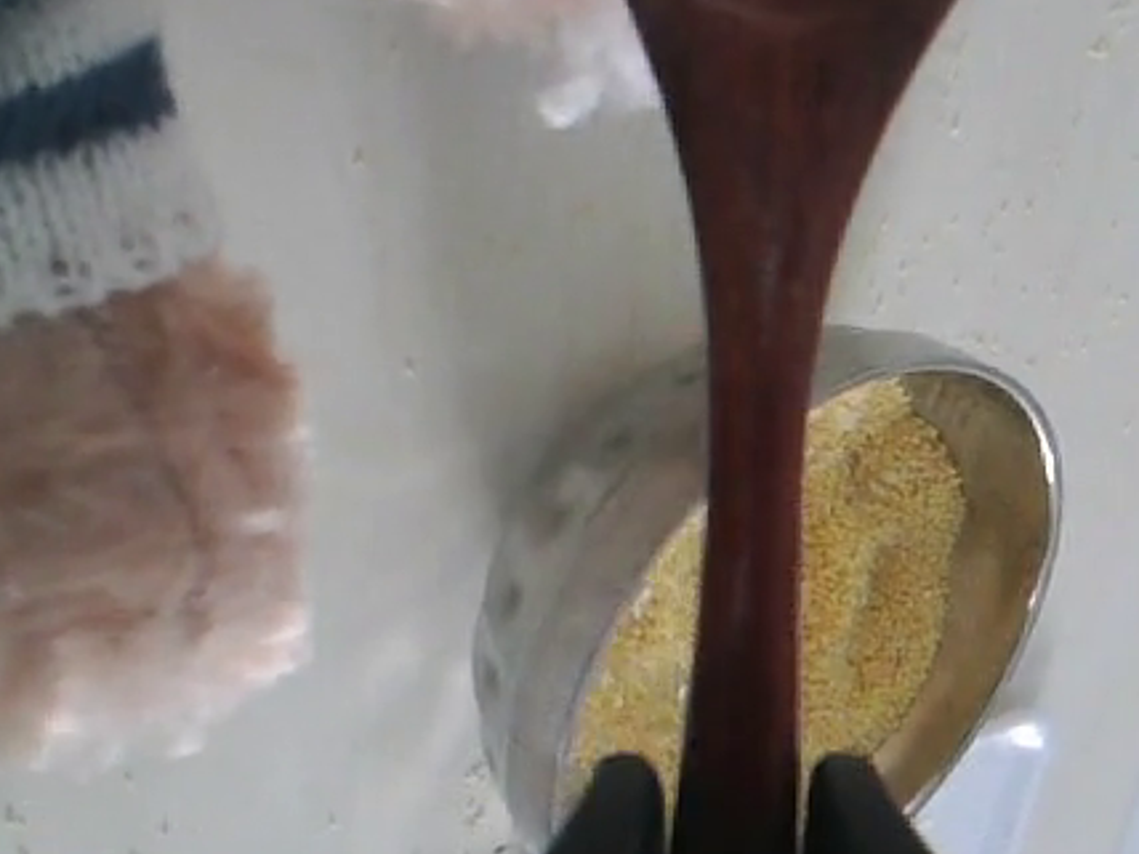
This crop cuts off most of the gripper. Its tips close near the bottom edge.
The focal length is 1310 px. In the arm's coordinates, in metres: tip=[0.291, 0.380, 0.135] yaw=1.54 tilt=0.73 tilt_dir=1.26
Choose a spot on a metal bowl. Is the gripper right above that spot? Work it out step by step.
Metal bowl: pixel (618, 485)
Spot straight below the gripper: (145, 343)
Gap right in the image ≈ 0.058 m
Gap up in the image ≈ -0.025 m
Image right, in the arm's axes = (cos(yaw), sin(yaw)) = (cos(1.54), sin(1.54)) = (0.031, 1.000)
Image up, in the arm's axes = (-sin(yaw), cos(yaw)) = (-1.000, 0.031)
Move = gap right · image right + gap up · image up = 0.058 · (0.031, 1.000) + (-0.025) · (-1.000, 0.031) = (0.027, 0.057) m
New position = tip + move = (0.291, 0.380) + (0.027, 0.057) = (0.318, 0.437) m
Length of the move = √(0.027² + 0.057²) = 0.063 m
Lined up (within 0.02 m)? 0.063 ≥ 0.02, so no
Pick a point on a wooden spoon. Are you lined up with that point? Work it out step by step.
Wooden spoon: pixel (789, 27)
Spot straight below the gripper: (145, 343)
Gap right in the image ≈ 0.021 m
Gap up in the image ≈ 0.067 m
Image right, in the arm's axes = (cos(yaw), sin(yaw)) = (cos(1.54), sin(1.54)) = (0.031, 1.000)
Image up, in the arm's axes = (-sin(yaw), cos(yaw)) = (-1.000, 0.031)
Move = gap right · image right + gap up · image up = 0.021 · (0.031, 1.000) + 0.067 · (-1.000, 0.031) = (-0.066, 0.023) m
New position = tip + move = (0.291, 0.380) + (-0.066, 0.023) = (0.225, 0.403) m
Length of the move = √((-0.066)² + 0.023²) = 0.070 m
Lined up (within 0.02 m)? 0.070 ≥ 0.02, so no
